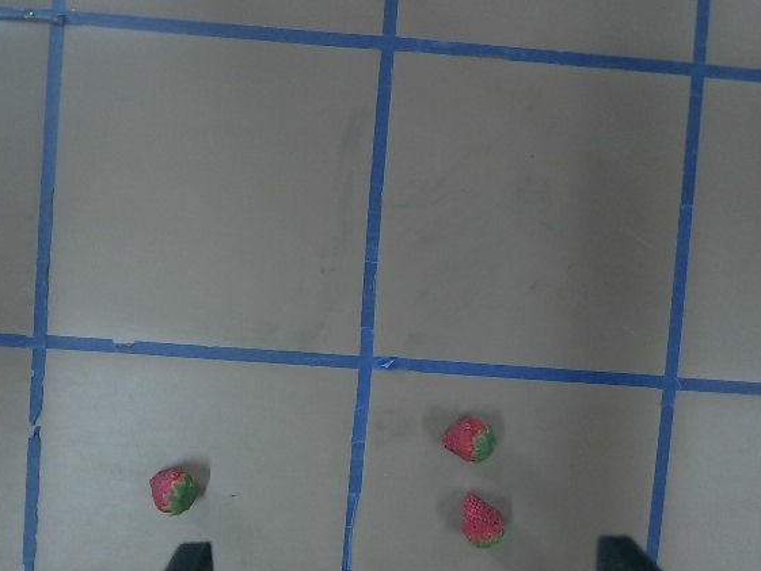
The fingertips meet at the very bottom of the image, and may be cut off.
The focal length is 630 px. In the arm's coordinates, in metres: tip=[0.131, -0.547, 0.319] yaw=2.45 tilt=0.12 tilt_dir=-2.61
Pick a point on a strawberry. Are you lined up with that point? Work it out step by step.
Strawberry: pixel (470, 440)
Going straight down, the gripper lands at: (357, 405)
Offset right in the image ≈ 0.080 m
Offset up in the image ≈ -0.023 m
Image right, in the arm's axes = (cos(yaw), sin(yaw)) = (cos(2.45), sin(2.45)) = (-0.770, 0.638)
Image up, in the arm's axes = (-sin(yaw), cos(yaw)) = (-0.638, -0.770)
Move = offset right × image right + offset up × image up = 0.080 × (-0.770, 0.638) + (-0.023) × (-0.638, -0.770) = (-0.047, 0.069) m
Goal = tip + move = (0.131, -0.547) + (-0.047, 0.069) = (0.084, -0.478) m
Length of the move = √((-0.047)² + 0.069²) = 0.083 m
Lined up (within 0.02 m)? 0.083 ≥ 0.02, so no
